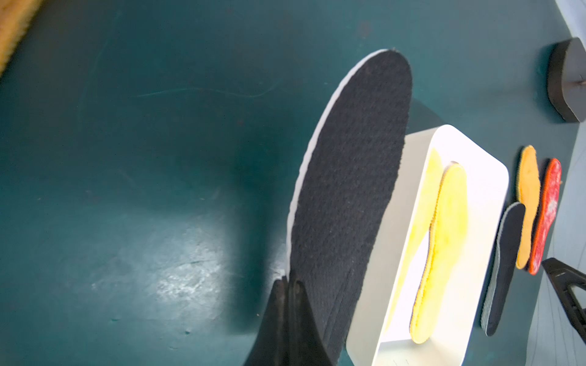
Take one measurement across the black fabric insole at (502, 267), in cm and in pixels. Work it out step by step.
Real size ≈ 23.6 cm
Edge pixels: (489, 335), (515, 202)
Size in the image = √((515 - 489)² + (335 - 202)²) = 136 px
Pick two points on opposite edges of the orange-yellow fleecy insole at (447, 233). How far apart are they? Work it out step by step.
Real size ≈ 23.1 cm
Edge pixels: (424, 341), (462, 167)
Size in the image = √((462 - 424)² + (341 - 167)²) = 178 px
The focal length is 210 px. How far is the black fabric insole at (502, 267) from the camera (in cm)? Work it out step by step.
Depth = focal length · real size / size in the image = 210 · 23.6 / 136 = 36.4 cm
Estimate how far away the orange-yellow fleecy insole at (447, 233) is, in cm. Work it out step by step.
Depth = focal length · real size / size in the image = 210 · 23.1 / 178 = 27.3 cm
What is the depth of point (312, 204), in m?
0.095
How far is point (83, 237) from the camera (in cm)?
12.5
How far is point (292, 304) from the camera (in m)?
0.076
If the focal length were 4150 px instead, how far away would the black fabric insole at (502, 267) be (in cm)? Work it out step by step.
Depth = focal length · real size / size in the image = 4150 · 23.6 / 136 = 720.1 cm
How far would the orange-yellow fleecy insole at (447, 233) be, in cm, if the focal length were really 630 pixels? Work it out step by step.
Depth = focal length · real size / size in the image = 630 · 23.1 / 178 = 81.8 cm
